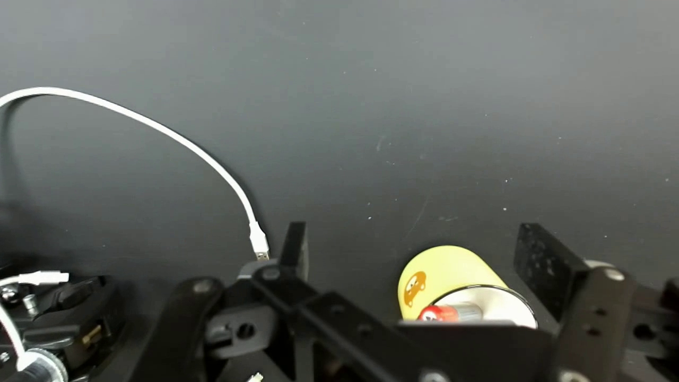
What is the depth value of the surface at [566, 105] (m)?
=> roughly 0.324 m
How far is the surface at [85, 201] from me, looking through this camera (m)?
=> roughly 0.335 m
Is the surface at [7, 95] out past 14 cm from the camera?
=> yes
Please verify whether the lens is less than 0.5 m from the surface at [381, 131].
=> yes
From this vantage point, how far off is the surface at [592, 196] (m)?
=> roughly 0.347 m
